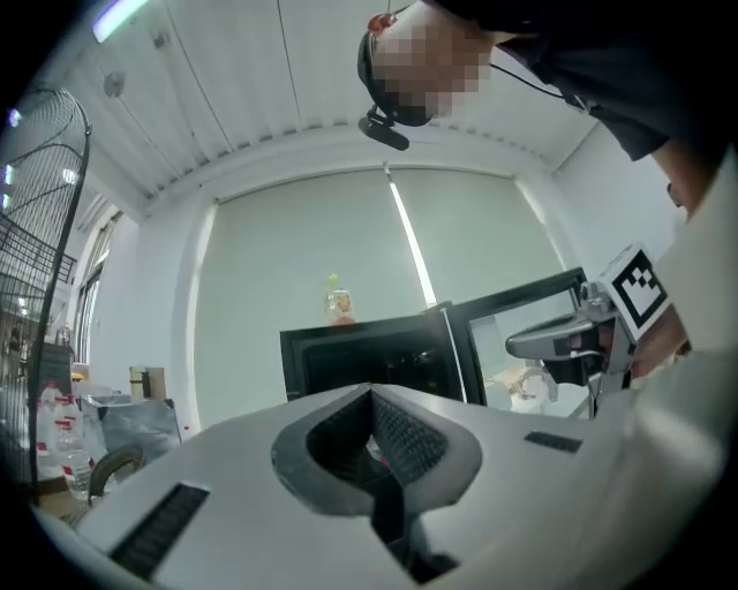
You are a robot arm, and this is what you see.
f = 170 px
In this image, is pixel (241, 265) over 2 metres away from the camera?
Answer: no
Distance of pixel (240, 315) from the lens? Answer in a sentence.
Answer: Measured from the camera, pixel (240, 315) is 1.06 metres away.
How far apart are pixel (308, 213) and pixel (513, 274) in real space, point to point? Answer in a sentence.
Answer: A straight line from pixel (308, 213) to pixel (513, 274) would be 1.84 metres long.
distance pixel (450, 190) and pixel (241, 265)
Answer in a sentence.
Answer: The segment joining pixel (450, 190) and pixel (241, 265) has a length of 2.00 metres.
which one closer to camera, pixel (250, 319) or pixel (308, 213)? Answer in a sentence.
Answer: Pixel (250, 319) and pixel (308, 213) differ in depth, and the closer of them is pixel (250, 319).
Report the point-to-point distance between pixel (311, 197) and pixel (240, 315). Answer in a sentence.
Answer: Going straight from pixel (311, 197) to pixel (240, 315) covers 1.12 metres.
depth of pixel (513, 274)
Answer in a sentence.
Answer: Pixel (513, 274) lies at roughly 1.25 metres from the camera.
